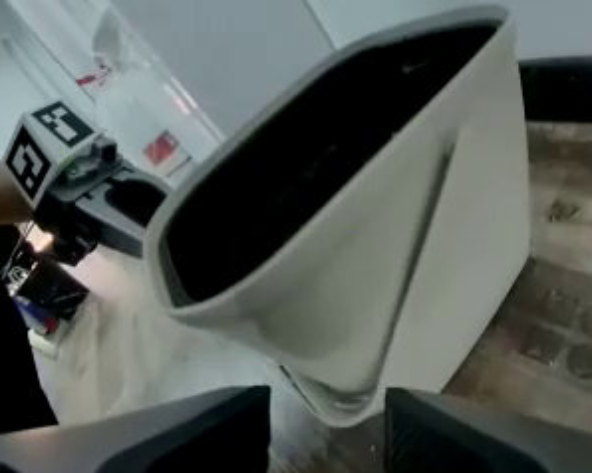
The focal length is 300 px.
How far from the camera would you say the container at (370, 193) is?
Approximately 9.6 centimetres.

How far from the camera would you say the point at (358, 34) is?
Approximately 47.0 centimetres.

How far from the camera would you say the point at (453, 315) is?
Approximately 17.5 centimetres.

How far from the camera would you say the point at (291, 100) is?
Approximately 27.4 centimetres.

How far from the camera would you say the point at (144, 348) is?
Approximately 59.2 centimetres.

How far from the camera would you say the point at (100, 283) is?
Approximately 123.2 centimetres.

